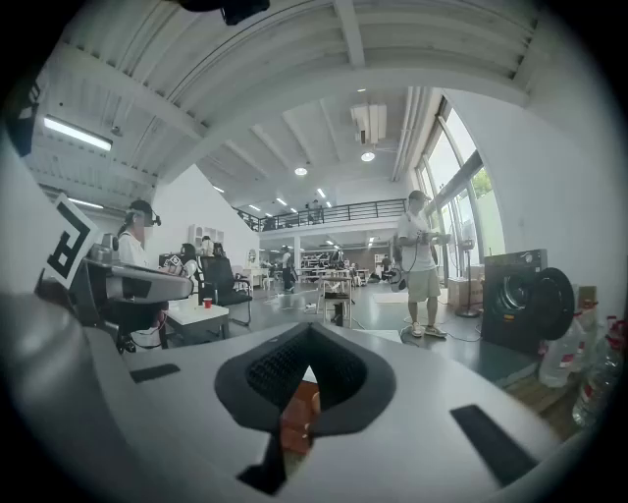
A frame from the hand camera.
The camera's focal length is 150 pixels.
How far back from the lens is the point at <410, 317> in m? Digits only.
1.84

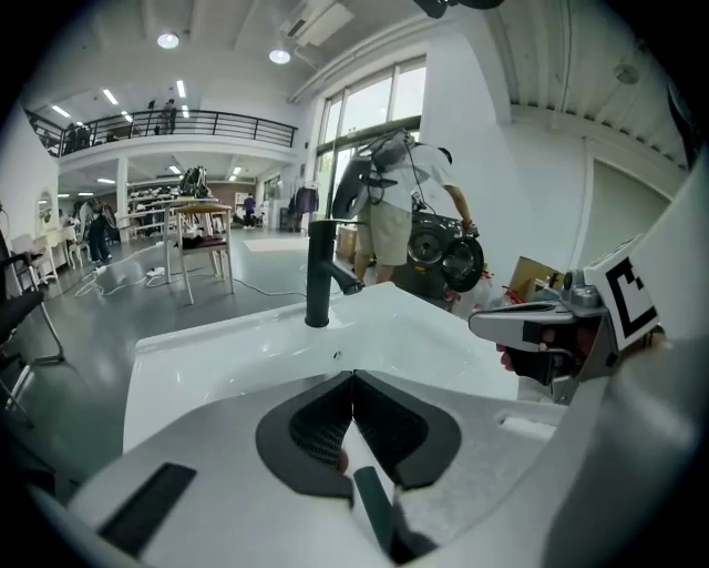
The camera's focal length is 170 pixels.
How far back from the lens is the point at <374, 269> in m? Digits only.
2.46

